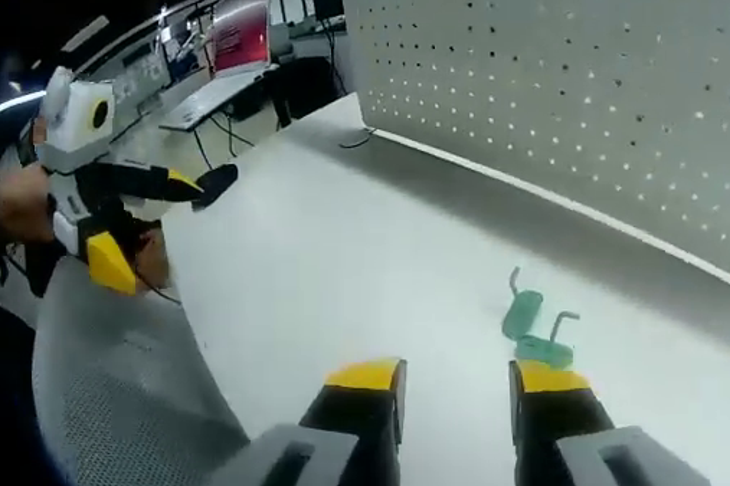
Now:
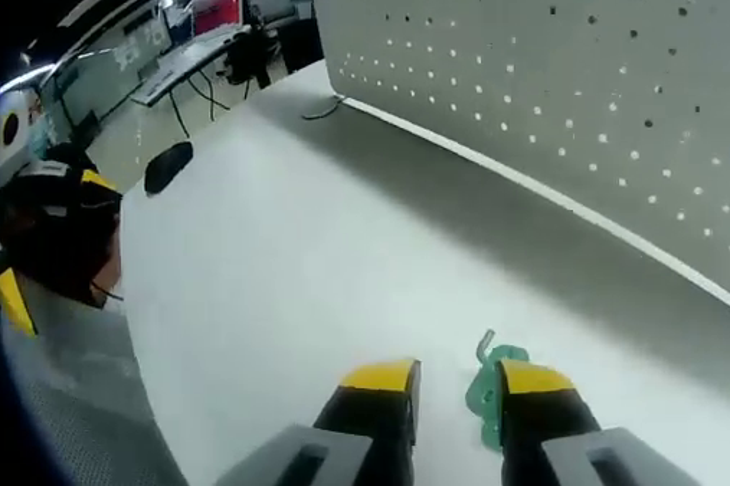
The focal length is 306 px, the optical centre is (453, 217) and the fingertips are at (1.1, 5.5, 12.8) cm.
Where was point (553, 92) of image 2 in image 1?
[550, 121]
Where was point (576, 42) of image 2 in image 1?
[570, 84]
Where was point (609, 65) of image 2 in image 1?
[598, 102]
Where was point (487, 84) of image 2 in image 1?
[498, 116]
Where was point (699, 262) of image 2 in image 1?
[681, 242]
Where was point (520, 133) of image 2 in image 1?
[528, 153]
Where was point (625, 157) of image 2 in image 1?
[616, 168]
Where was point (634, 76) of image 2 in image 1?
[619, 110]
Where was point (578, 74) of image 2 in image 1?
[572, 107]
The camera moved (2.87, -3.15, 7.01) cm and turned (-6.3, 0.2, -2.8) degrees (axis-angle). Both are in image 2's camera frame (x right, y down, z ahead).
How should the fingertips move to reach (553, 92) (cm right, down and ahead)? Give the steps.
In image 1: (550, 121)
Lens distortion: too large to triangulate
Depth ≈ 18.7 cm
Right of the camera ≈ 6.8 cm
Down from the camera ≈ -8.5 cm
From the fingertips = (right, down, depth) − fingertips = (6.8, -8.5, 18.7) − (1.1, 5.5, 12.8) = (5.7, -14.0, 5.9) cm
Between the fingers? no
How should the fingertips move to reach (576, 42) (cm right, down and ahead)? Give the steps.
In image 1: (570, 84)
Lens distortion: too large to triangulate
Depth ≈ 15.2 cm
Right of the camera ≈ 7.5 cm
Down from the camera ≈ -10.7 cm
From the fingertips = (right, down, depth) − fingertips = (7.5, -10.7, 15.2) − (1.1, 5.5, 12.8) = (6.4, -16.2, 2.4) cm
Between the fingers? no
